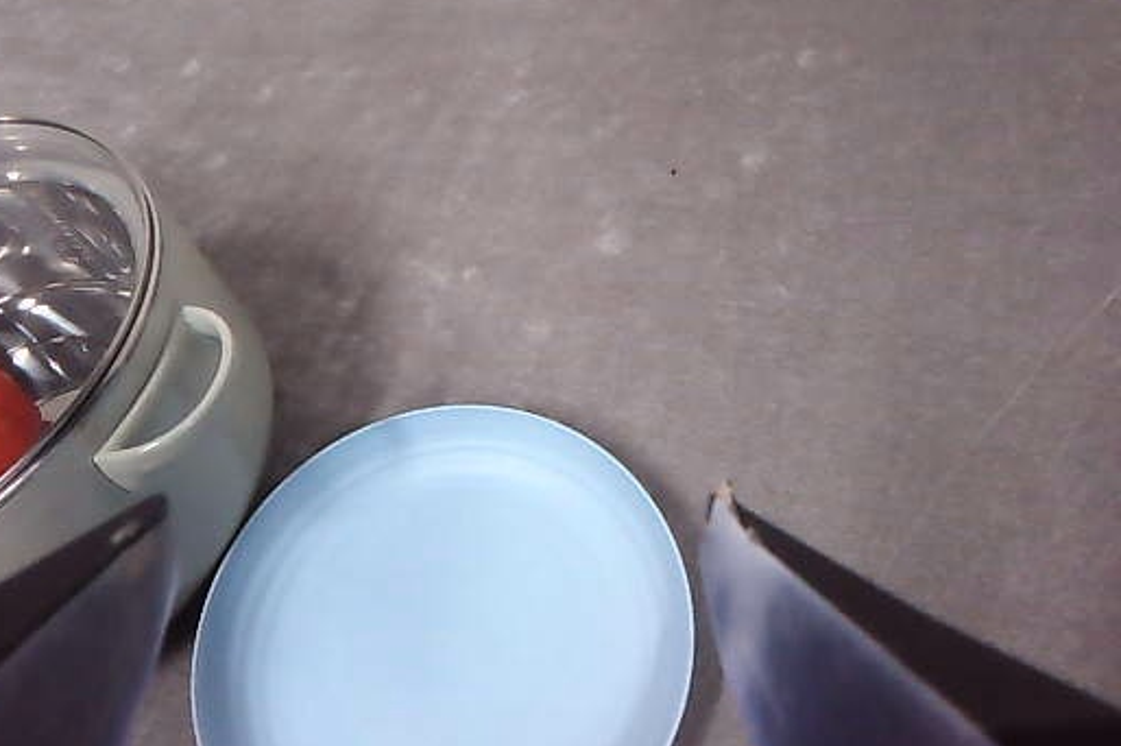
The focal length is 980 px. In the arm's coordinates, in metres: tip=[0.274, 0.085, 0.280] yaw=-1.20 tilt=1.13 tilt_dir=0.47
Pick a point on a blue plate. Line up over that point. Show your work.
Blue plate: pixel (454, 594)
Where the gripper would land: below the picture
Error right in the picture ≈ -0.048 m
Error up in the picture ≈ 0.126 m
Picture right, in the arm's axes = (cos(yaw), sin(yaw)) = (cos(-1.20), sin(-1.20)) = (0.362, -0.932)
Picture up, in the arm's axes = (-sin(yaw), cos(yaw)) = (0.932, 0.362)
Move = error right × picture right + error up × picture up = -0.048 × (0.362, -0.932) + 0.126 × (0.932, 0.362) = (0.100, 0.090) m
Goal = tip + move = (0.274, 0.085) + (0.100, 0.090) = (0.374, 0.175) m
Length of the move = √(0.100² + 0.090²) = 0.135 m
Lined up already (within 0.02 m)? 0.135 ≥ 0.02, so no
